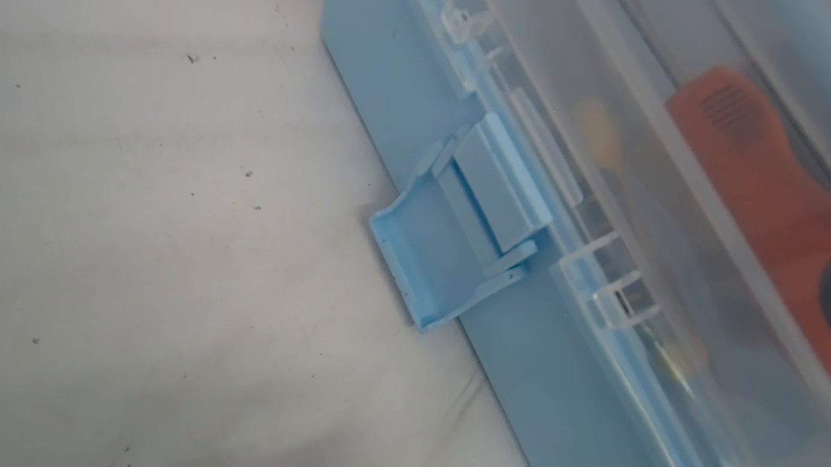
How wide is the side latch from the gripper's point of view? Answer: 46 millimetres.
